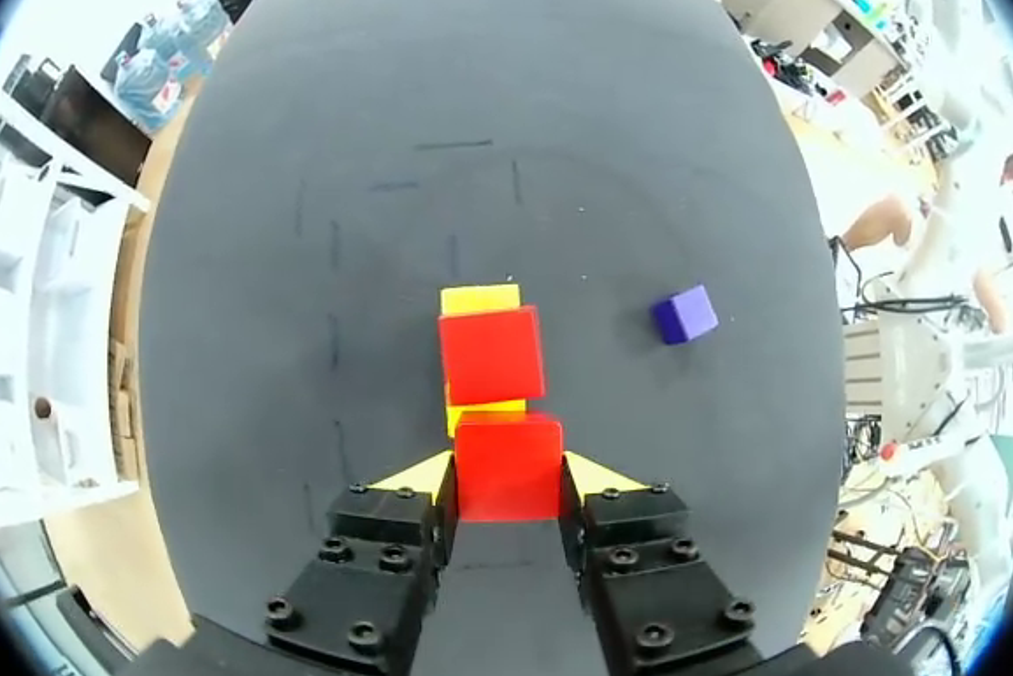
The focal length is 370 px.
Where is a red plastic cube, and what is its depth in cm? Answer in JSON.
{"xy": [492, 348], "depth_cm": 11.7}
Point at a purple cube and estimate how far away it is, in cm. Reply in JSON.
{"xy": [683, 316], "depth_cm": 21.7}
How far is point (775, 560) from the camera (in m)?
0.225
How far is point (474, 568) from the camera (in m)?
0.210
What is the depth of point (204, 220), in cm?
22.7
